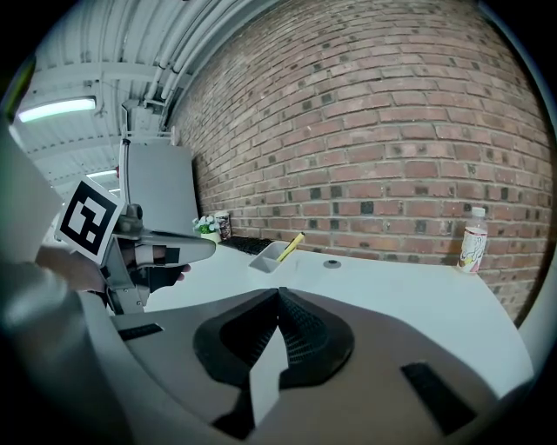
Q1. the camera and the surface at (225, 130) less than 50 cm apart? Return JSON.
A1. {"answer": false}

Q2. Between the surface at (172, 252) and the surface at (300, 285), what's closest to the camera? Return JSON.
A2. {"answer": "surface at (172, 252)"}

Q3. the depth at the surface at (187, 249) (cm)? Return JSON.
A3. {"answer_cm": 13.6}

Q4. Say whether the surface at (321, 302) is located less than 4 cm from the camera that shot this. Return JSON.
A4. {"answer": false}

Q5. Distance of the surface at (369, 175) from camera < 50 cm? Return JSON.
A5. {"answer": true}

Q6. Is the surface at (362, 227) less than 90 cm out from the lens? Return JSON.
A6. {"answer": true}

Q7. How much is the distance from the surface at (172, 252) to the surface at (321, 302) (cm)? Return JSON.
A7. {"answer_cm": 15.6}

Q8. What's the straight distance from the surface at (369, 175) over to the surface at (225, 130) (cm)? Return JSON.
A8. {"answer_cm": 80.8}

